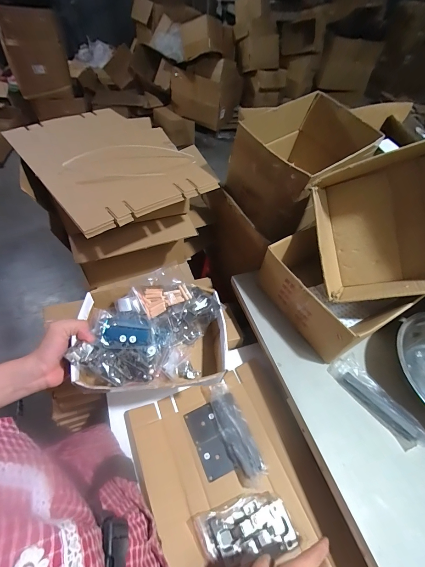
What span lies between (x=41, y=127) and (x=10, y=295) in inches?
50.22

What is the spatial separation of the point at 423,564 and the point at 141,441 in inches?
18.32

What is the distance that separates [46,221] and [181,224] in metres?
1.69

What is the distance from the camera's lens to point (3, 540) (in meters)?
0.18

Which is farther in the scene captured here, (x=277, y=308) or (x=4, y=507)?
(x=277, y=308)

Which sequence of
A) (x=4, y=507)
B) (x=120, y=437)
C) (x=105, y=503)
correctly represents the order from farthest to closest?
(x=120, y=437) > (x=105, y=503) > (x=4, y=507)

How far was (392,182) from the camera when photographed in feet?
1.85

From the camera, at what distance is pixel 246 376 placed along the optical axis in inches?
24.67

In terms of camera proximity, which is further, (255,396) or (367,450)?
(255,396)

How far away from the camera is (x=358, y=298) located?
544mm

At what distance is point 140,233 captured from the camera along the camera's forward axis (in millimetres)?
699

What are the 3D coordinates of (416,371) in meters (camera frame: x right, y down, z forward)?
(0.424, 0.182, 0.574)

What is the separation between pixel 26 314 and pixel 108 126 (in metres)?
1.16

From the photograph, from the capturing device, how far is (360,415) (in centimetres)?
49.7

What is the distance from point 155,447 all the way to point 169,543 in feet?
0.46

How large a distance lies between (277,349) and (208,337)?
17.2 cm

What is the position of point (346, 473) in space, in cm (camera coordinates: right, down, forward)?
(21.6, 30.7, 44.5)

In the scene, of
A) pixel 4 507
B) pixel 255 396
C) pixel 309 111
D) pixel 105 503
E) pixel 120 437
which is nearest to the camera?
pixel 4 507

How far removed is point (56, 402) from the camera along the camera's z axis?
57.6 centimetres

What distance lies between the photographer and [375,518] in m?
0.42

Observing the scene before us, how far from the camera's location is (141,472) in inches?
19.63

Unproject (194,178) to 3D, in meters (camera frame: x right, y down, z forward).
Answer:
(-0.038, -0.226, 0.591)

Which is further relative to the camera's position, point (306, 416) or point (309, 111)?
point (309, 111)
